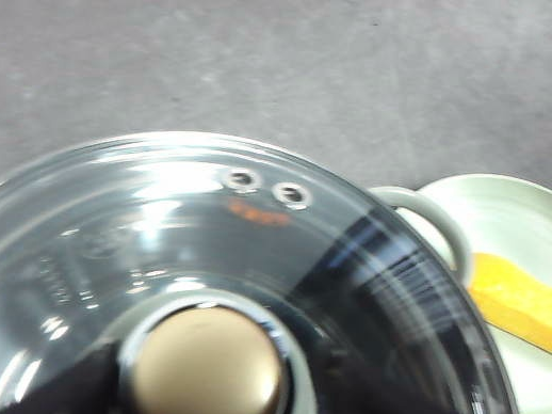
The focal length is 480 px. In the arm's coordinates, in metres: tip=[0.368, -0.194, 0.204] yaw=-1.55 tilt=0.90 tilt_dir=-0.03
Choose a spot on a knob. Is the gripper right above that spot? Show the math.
Knob: pixel (206, 385)
Where the gripper would land: (218, 354)
Offset right in the picture ≈ -0.004 m
Offset up in the picture ≈ -0.010 m
Picture right, in the arm's axes = (cos(yaw), sin(yaw)) = (cos(-1.55), sin(-1.55)) = (0.021, -1.000)
Picture up, in the arm's axes = (-sin(yaw), cos(yaw)) = (1.000, 0.021)
Move = offset right * picture right + offset up * picture up = -0.004 * (0.021, -1.000) + (-0.010) * (1.000, 0.021) = (-0.010, 0.004) m
Target = tip + move = (0.368, -0.194) + (-0.010, 0.004) = (0.358, -0.190) m
Distance to move = sqrt((-0.010)^2 + 0.004^2) = 0.011 m
Lined up (within 0.02 m)? 0.011 < 0.02, so yes
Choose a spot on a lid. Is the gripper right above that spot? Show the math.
Lid: pixel (138, 213)
Where the gripper would land: (218, 354)
Offset right in the picture ≈ -0.033 m
Offset up in the picture ≈ 0.083 m
Picture right, in the arm's axes = (cos(yaw), sin(yaw)) = (cos(-1.55), sin(-1.55)) = (0.021, -1.000)
Picture up, in the arm's axes = (-sin(yaw), cos(yaw)) = (1.000, 0.021)
Move = offset right * picture right + offset up * picture up = -0.033 * (0.021, -1.000) + 0.083 * (1.000, 0.021) = (0.082, 0.035) m
Target = tip + move = (0.368, -0.194) + (0.082, 0.035) = (0.450, -0.159) m
Distance to move = sqrt(0.082^2 + 0.035^2) = 0.089 m
Lined up (within 0.02 m)? 0.089 >= 0.02, so no
